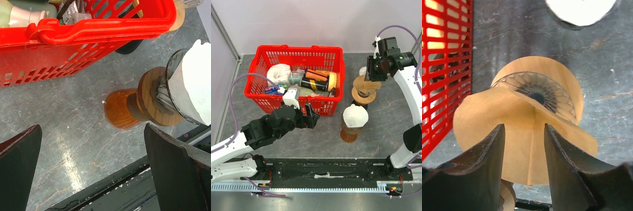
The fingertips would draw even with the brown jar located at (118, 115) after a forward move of 5.9 inches.
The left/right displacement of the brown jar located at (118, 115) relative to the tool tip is 2.0 inches to the right.
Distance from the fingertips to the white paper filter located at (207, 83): 7.0 inches.
